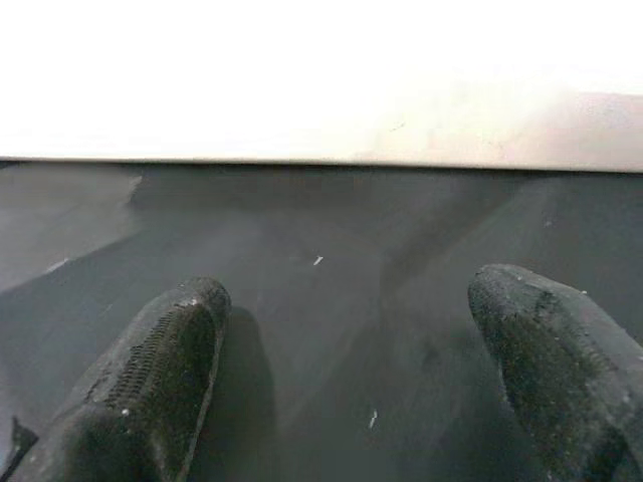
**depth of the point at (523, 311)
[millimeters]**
Depth: 79 millimeters.

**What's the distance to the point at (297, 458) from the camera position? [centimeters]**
Maybe 9.2 centimeters.

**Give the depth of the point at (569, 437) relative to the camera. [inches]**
The depth is 2.5 inches.

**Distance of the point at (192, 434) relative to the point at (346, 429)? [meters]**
My estimate is 0.037 meters.

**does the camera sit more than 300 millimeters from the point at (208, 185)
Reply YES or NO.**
NO

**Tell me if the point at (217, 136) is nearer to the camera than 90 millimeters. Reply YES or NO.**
NO

